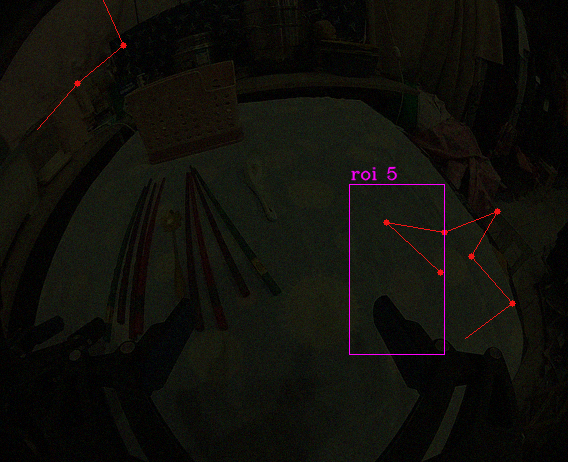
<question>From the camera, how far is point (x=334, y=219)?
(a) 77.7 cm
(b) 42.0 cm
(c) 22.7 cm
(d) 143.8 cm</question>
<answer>(c) 22.7 cm</answer>
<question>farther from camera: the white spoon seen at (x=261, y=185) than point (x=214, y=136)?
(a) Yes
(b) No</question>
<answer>(b) No</answer>
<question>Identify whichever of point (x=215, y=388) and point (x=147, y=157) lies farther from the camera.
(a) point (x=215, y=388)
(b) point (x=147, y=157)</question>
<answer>(b) point (x=147, y=157)</answer>
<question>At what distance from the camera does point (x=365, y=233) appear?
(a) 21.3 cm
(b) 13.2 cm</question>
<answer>(a) 21.3 cm</answer>
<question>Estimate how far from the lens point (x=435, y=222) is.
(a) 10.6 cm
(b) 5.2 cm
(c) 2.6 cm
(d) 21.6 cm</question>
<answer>(d) 21.6 cm</answer>
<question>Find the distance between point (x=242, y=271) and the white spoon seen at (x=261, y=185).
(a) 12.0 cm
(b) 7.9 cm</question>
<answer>(a) 12.0 cm</answer>
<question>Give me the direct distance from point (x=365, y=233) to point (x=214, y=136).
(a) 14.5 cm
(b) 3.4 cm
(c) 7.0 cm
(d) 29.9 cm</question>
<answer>(d) 29.9 cm</answer>
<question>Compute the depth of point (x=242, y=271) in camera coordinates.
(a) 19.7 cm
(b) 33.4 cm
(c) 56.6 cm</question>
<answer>(a) 19.7 cm</answer>
